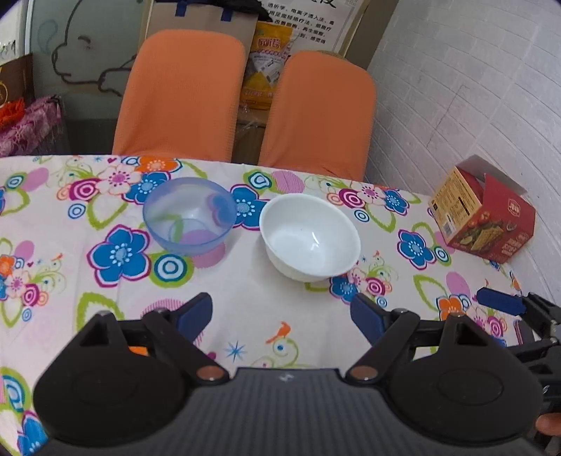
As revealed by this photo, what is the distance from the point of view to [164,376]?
0.054 m

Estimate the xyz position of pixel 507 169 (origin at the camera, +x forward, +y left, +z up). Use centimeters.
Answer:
(47.1, -54.9, 16.0)

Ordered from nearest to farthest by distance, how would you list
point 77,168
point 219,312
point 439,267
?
point 219,312 < point 77,168 < point 439,267

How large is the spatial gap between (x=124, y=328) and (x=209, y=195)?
0.225 m

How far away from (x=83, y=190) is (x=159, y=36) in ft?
1.867

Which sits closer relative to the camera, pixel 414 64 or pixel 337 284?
pixel 337 284

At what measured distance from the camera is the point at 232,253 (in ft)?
0.938

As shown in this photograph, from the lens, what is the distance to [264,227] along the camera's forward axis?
0.280 metres

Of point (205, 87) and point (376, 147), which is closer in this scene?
point (205, 87)

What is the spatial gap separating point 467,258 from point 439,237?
0.256ft

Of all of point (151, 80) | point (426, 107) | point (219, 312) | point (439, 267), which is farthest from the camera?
point (426, 107)

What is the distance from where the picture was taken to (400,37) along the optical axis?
0.808m

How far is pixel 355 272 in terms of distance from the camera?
0.322 metres

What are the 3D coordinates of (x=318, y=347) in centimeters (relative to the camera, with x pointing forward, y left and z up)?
(24.1, -2.9, -11.4)

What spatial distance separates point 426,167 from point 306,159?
0.403 meters

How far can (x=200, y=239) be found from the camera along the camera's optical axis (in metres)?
0.282

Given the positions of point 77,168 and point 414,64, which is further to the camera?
point 414,64

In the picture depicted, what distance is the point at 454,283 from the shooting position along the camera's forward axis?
0.364 m

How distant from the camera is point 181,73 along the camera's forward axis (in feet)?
1.925

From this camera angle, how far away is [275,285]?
275 mm

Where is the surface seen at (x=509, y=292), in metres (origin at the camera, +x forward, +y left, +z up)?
(0.402, -0.474, -0.127)

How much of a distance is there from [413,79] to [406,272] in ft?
2.711

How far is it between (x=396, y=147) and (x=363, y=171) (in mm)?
173
